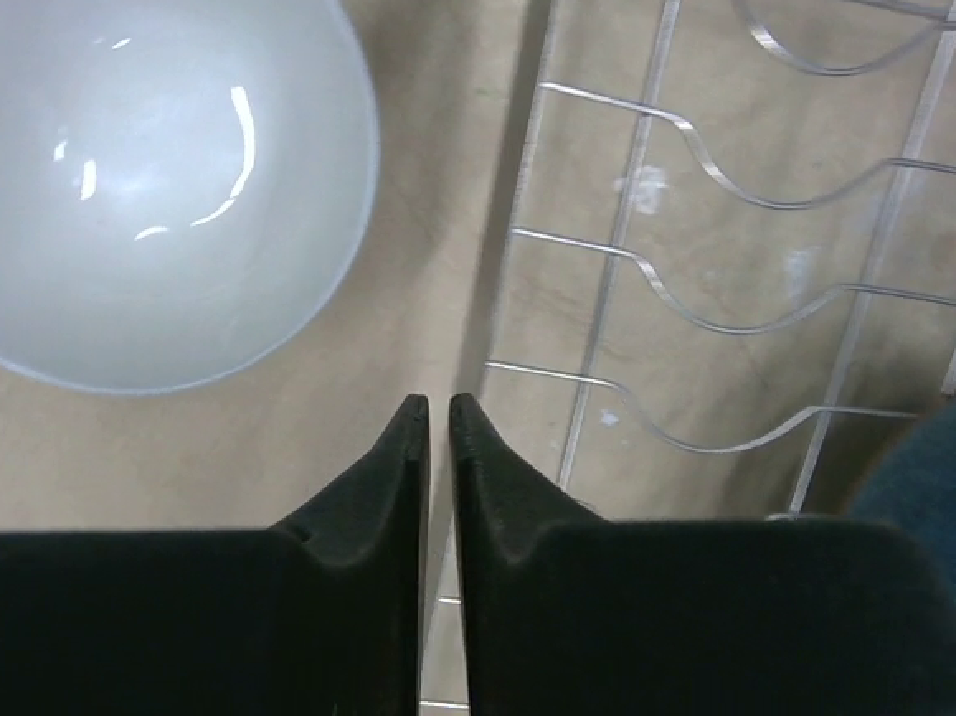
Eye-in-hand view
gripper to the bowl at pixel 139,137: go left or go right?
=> left
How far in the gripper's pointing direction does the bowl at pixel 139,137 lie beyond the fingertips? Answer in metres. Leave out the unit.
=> 0.075
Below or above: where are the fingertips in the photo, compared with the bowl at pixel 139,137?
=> below
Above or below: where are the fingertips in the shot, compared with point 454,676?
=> above
